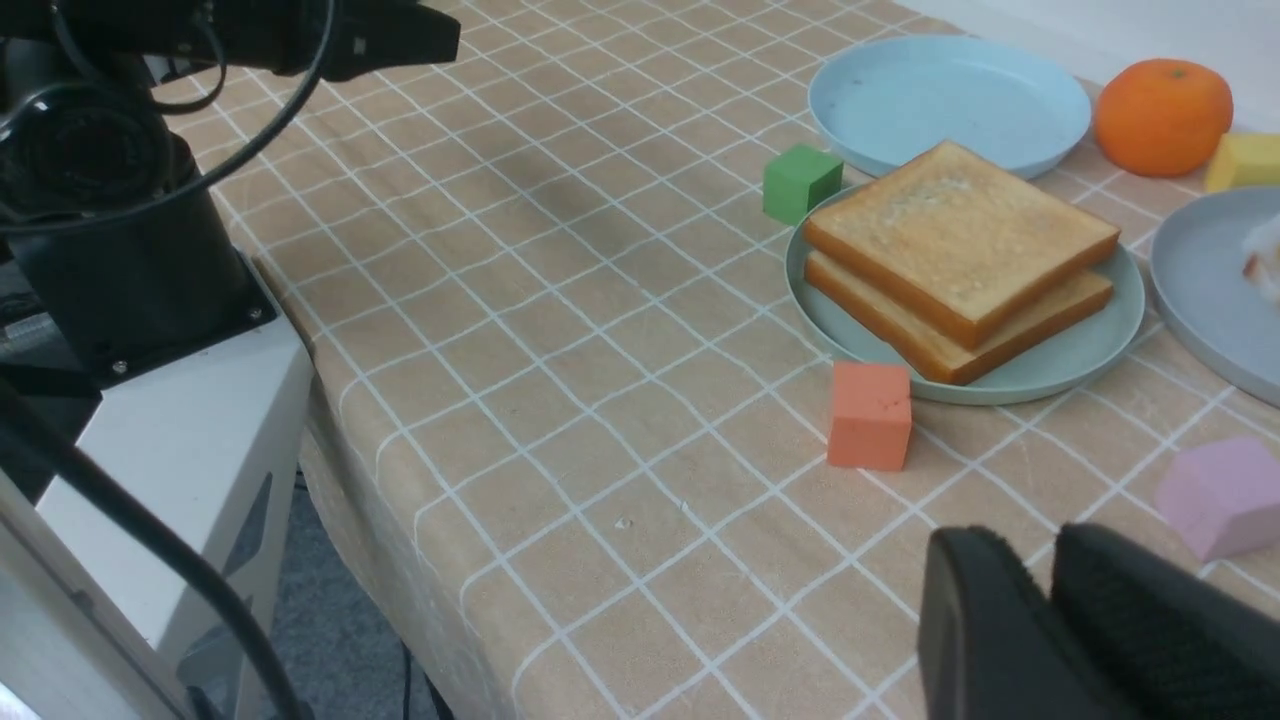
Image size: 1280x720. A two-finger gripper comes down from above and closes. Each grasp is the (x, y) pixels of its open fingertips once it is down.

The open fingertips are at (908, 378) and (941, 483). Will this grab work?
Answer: No

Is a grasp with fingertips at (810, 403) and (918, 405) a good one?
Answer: Yes

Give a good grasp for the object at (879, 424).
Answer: [[806, 423], [926, 434]]

